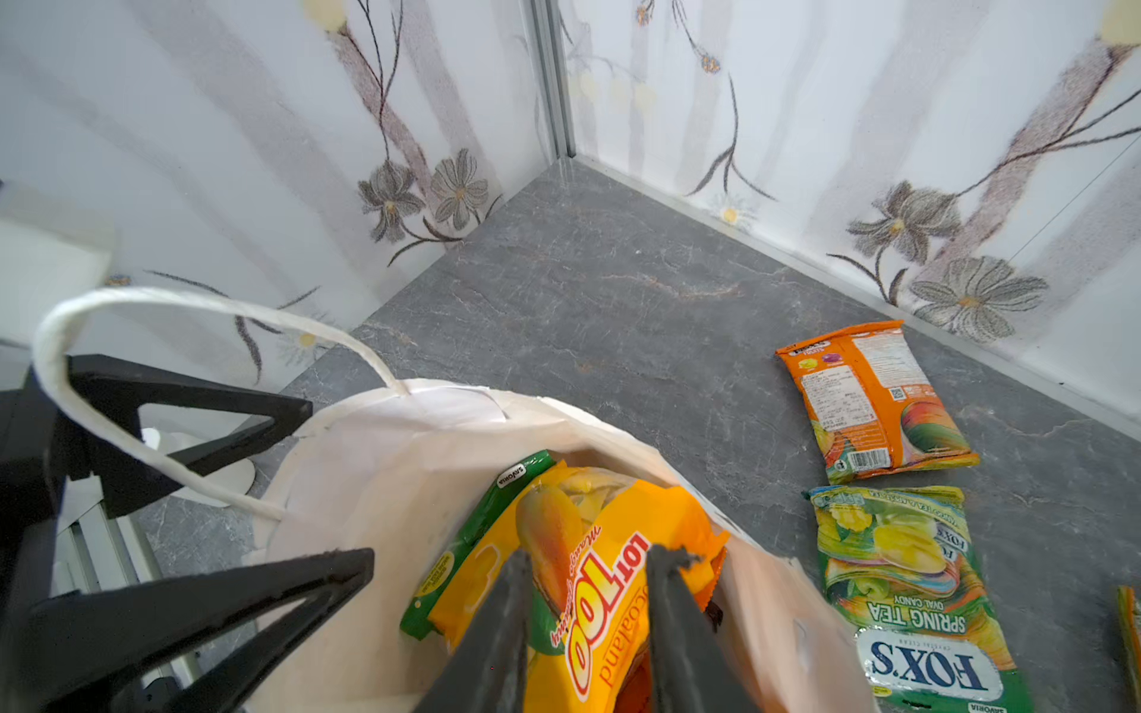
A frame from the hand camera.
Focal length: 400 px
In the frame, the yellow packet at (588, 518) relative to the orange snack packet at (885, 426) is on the left.
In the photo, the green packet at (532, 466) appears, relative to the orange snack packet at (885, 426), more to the left.
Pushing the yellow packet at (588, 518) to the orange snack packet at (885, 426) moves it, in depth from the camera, farther
